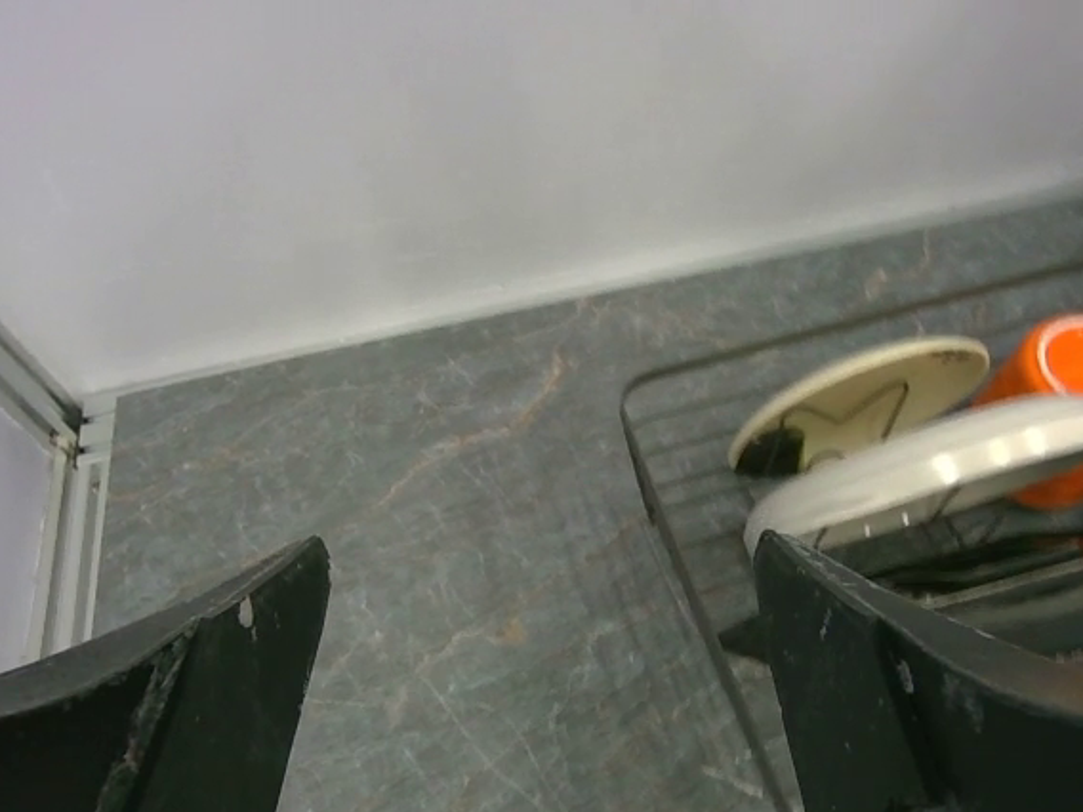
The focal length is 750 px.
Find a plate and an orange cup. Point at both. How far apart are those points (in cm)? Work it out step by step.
Plate: at (887, 389), depth ≈ 43.4 cm
Orange cup: at (1078, 353), depth ≈ 41.7 cm
Offset across the image ≈ 10.3 cm
Depth offset = 43.4 − 41.7 = 1.7 cm
Total distance = √(offset across the image² + depth offset²) = √(10.3² + 1.7²) = 10.4 cm
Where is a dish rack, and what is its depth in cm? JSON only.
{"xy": [683, 410], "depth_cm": 54.3}
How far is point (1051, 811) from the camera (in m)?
0.062
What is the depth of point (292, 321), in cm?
59.2
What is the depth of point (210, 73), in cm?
43.4
